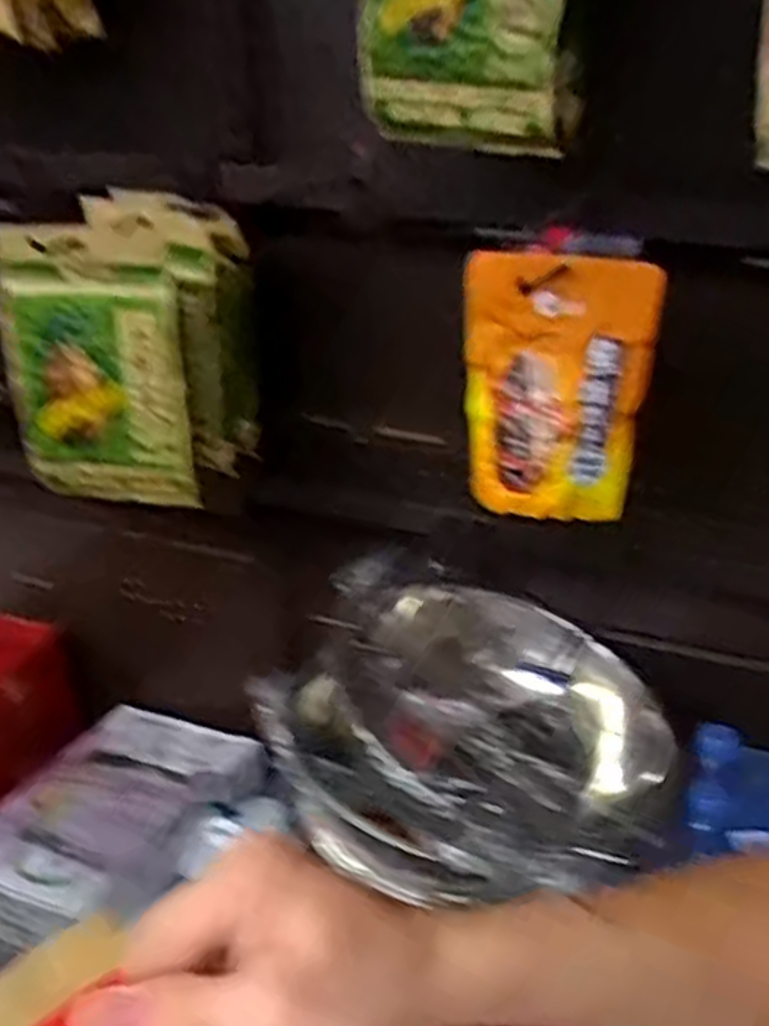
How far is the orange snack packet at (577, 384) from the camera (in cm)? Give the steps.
Opposite edges: (561, 252), (561, 522)
Physical size ≈ 21.7 cm
Size in pixels = 522 - 252 = 270 px
Focal length ≈ 990 px
Distance from the camera = focal length * physical size / size in pixels = 990 * 21.7 / 270 = 79.6 cm
